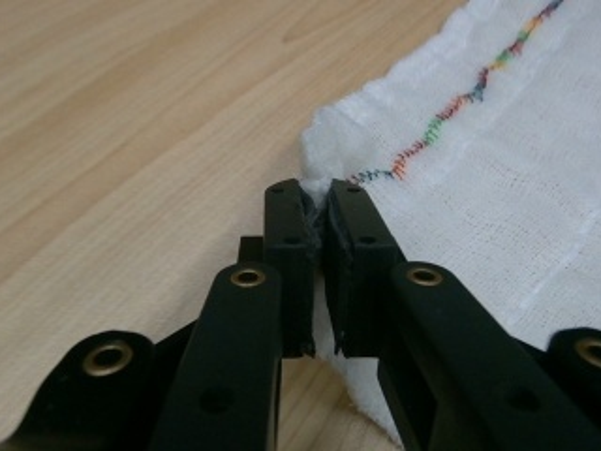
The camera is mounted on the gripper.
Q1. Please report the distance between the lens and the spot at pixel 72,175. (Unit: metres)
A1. approx. 0.137 metres

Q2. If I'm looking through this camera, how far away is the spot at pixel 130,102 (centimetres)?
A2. approx. 15.4 centimetres

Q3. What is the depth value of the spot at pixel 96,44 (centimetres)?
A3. approx. 16.7 centimetres

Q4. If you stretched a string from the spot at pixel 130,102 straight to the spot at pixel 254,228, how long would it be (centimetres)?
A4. approx. 7.3 centimetres

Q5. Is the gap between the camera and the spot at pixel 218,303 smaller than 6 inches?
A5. yes

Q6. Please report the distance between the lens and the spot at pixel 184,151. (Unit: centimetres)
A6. approx. 14.5 centimetres

